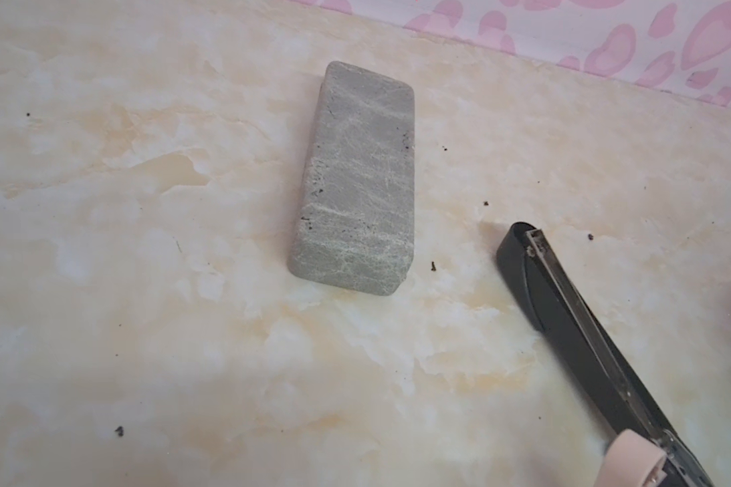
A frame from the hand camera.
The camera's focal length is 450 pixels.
is the grey speckled block thinner than 100 mm across
Yes or no? Answer: yes
From this vantage point, how far off is the grey speckled block, in millimetres? Just the number. Answer: 239
